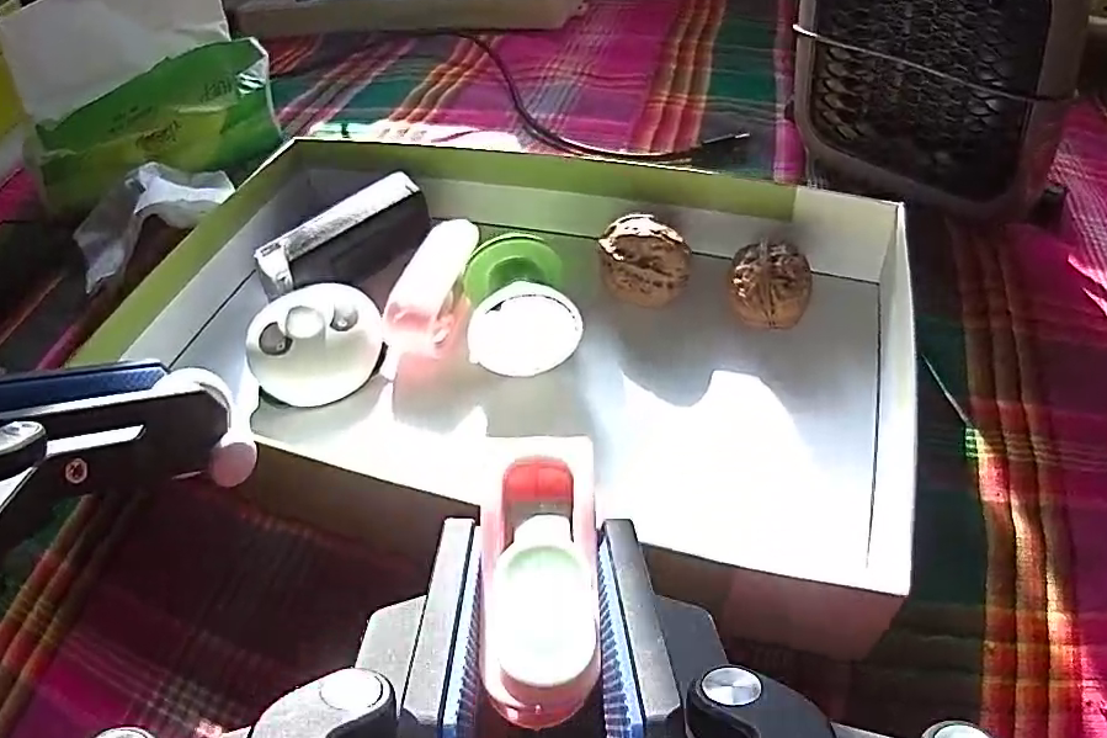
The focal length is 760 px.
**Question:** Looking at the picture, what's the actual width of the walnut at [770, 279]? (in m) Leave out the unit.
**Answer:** 0.027

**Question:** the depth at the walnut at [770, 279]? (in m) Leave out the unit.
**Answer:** 0.228

